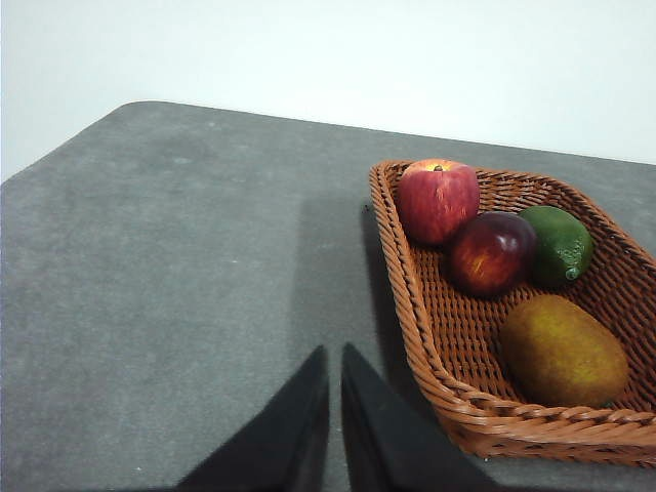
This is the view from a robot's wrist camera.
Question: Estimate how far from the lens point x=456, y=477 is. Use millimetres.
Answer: Close to 69 millimetres.

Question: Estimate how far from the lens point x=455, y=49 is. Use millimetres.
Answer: I'd estimate 660 millimetres.

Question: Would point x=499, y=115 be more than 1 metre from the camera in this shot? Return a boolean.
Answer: False

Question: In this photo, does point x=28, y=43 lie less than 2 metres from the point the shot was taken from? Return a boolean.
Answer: True

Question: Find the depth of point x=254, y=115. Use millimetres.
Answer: Around 704 millimetres.

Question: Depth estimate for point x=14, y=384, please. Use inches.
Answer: Looks like 9.7 inches.

